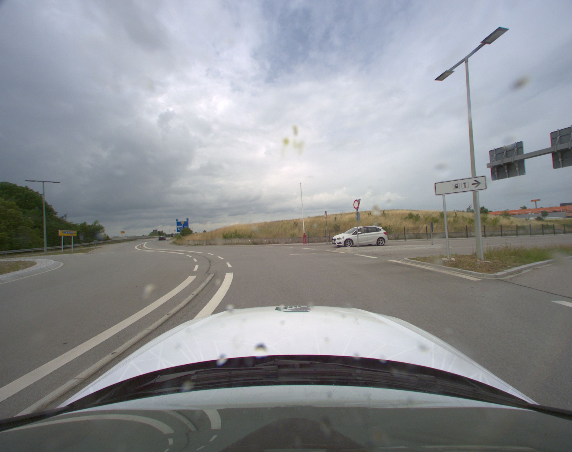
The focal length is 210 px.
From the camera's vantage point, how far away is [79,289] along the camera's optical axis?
6.27 m

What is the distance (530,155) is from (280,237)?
2451 centimetres

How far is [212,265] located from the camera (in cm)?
998

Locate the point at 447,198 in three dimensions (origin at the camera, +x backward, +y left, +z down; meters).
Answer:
(-8.27, -6.11, -1.01)

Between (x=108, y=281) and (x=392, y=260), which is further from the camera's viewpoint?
(x=392, y=260)

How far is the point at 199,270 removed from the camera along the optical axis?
27.8 ft

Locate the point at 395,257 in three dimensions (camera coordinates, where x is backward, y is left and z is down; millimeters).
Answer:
(-10349, -5115, 1535)

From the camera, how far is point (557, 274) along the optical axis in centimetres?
599

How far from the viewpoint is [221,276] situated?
7.17 metres

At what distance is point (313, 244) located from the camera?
20.0m

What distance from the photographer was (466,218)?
41.8m

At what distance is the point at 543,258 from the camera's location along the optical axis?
26.2 feet

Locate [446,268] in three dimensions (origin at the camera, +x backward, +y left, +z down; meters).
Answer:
(-6.97, -5.11, 1.40)

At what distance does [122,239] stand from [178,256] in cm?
7250

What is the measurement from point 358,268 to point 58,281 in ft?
34.3

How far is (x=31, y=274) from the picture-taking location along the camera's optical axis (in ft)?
28.6

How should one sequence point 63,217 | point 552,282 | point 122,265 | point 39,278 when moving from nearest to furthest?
point 552,282, point 39,278, point 122,265, point 63,217

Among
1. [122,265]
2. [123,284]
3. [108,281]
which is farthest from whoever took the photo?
[122,265]

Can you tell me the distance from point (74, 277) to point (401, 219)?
38.3m

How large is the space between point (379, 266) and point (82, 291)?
9287 millimetres

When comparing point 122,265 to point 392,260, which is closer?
point 392,260

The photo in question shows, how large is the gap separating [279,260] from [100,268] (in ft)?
27.5

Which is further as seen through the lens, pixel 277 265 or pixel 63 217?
pixel 63 217
